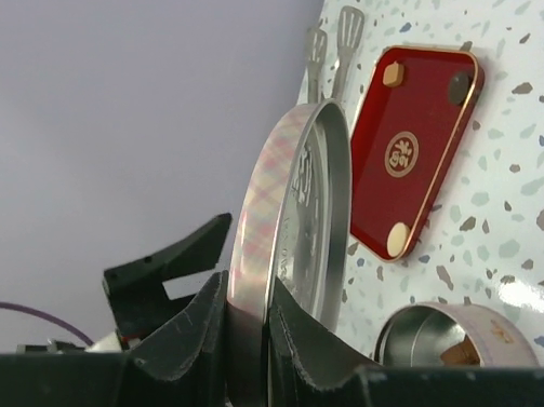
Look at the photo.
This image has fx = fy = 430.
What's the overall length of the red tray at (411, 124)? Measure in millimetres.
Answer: 240 millimetres.
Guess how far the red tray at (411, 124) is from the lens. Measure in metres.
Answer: 0.509 metres.
